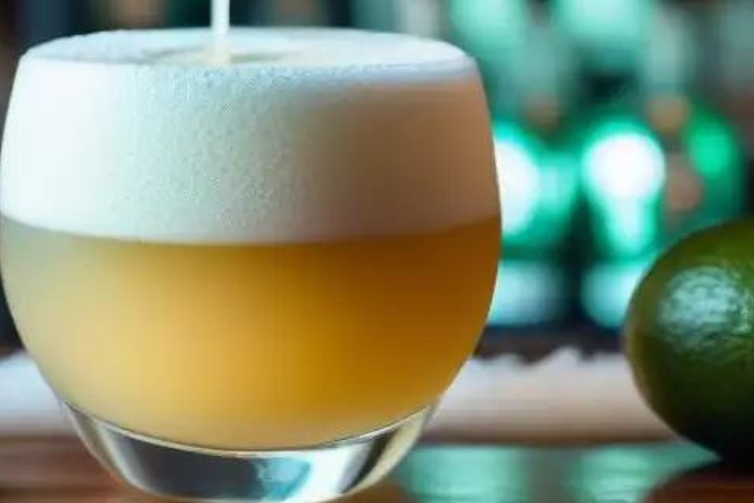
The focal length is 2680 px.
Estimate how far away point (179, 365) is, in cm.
55.0
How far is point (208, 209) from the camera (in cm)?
54.7
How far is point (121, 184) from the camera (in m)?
0.552
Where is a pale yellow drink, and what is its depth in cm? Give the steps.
Pixel: (248, 228)
Edges: (2, 228), (495, 233)
Apparent size = sqrt((495 - 2)^2 + (233 - 228)^2) = 493 px
Actual size ≈ 10.1 cm
Depth = focal length * actual size / apparent size = 2680 * 10.1 / 493 = 54.9 cm
